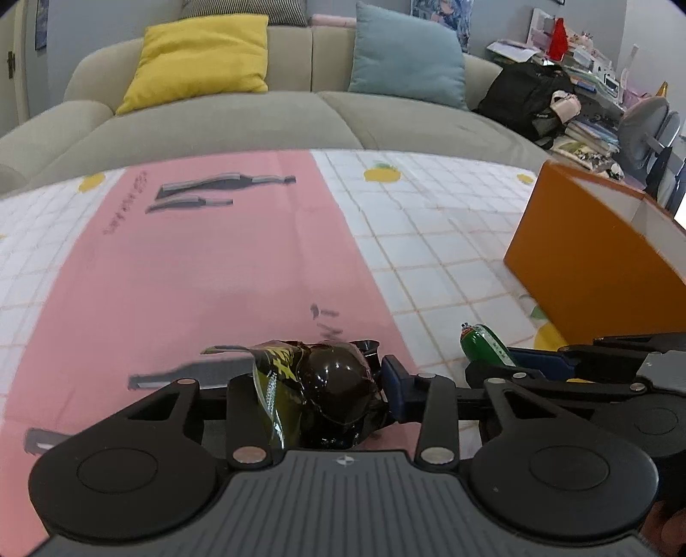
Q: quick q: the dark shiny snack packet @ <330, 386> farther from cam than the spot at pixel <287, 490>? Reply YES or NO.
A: YES
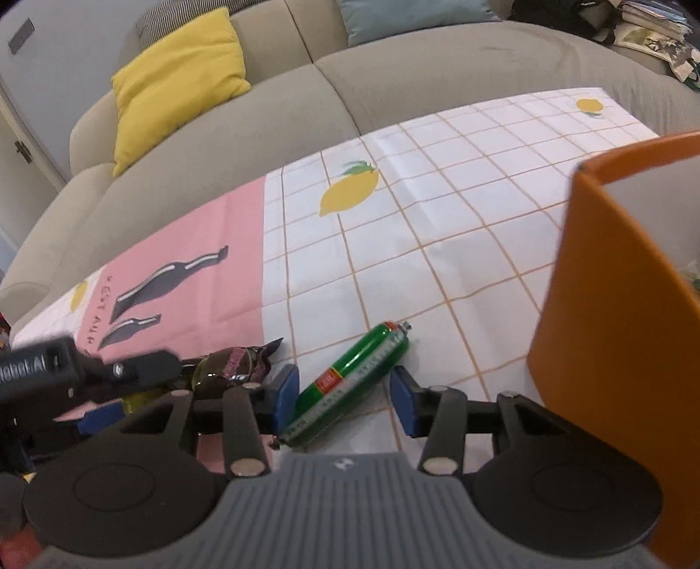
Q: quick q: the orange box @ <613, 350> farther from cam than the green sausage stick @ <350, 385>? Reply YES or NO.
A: NO
